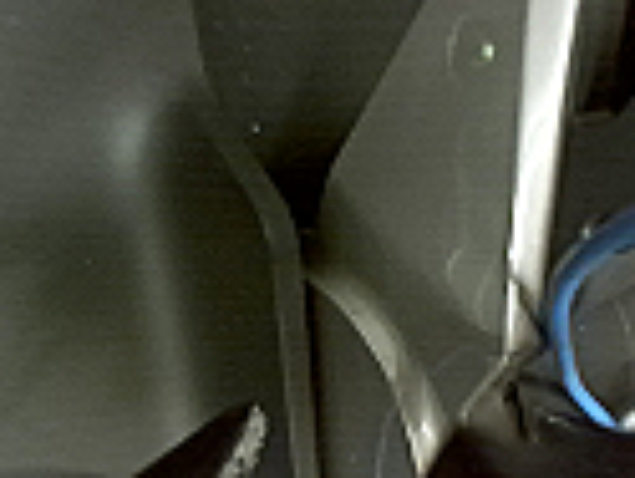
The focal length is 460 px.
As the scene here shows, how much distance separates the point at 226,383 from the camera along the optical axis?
6.53 inches

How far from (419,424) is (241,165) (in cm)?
9.5

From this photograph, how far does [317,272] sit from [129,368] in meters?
0.08

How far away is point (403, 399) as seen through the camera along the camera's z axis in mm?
129

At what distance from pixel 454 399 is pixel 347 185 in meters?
0.07

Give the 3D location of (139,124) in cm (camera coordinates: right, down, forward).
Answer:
(-6.0, -3.9, 15.4)

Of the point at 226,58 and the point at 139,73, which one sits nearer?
the point at 139,73

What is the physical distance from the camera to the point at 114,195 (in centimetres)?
15.3

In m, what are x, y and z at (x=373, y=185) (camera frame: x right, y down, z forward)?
(0.016, -0.016, 0.135)

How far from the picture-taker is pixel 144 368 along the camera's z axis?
0.16 m

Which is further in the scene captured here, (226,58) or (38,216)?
(226,58)

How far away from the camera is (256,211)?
0.14m

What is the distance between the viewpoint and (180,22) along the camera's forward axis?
0.16 meters

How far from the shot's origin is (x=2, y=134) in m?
0.14

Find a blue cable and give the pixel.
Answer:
(566, 292)

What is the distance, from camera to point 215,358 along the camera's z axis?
0.539ft
